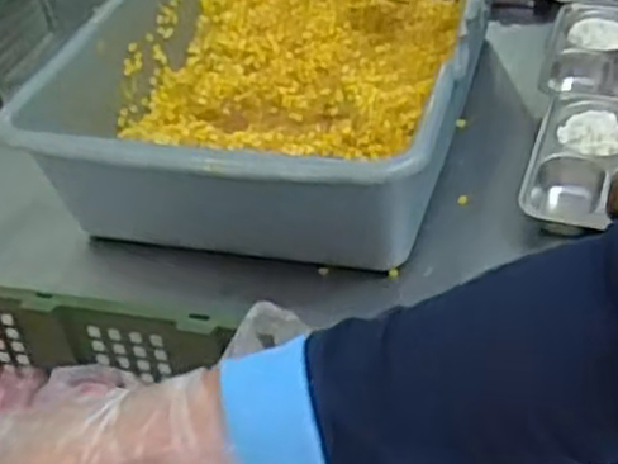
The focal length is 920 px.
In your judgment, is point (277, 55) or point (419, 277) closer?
point (419, 277)

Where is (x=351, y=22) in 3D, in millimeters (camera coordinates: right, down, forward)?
(57, -283, 1228)

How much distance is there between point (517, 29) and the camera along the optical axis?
125.6cm

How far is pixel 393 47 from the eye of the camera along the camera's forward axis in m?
1.19

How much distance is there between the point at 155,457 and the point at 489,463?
0.513 feet

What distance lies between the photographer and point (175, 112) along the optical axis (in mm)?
1165

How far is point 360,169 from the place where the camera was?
2.642 feet

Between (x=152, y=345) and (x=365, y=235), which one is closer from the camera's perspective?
(x=152, y=345)

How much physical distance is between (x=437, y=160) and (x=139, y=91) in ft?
1.48

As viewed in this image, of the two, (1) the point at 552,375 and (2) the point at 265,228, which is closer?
(1) the point at 552,375

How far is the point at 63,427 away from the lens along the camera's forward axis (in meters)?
0.44

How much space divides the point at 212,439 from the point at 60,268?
2.138 feet

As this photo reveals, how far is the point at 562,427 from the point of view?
42.0 centimetres

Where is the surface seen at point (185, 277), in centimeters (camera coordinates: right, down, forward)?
(-12.7, 4.6, 98.0)

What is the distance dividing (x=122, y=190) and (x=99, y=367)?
0.22m

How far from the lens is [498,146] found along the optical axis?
1080mm

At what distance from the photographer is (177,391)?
45.1cm

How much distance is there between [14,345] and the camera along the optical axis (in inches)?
31.08

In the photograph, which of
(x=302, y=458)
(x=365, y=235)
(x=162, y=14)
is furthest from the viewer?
(x=162, y=14)

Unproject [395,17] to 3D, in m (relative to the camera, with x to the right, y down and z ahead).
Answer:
(0.120, -0.298, 1.257)

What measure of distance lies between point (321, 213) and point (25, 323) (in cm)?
26.9

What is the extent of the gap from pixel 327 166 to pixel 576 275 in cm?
41.8

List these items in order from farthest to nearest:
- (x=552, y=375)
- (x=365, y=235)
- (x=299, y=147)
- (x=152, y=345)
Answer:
(x=299, y=147), (x=365, y=235), (x=152, y=345), (x=552, y=375)
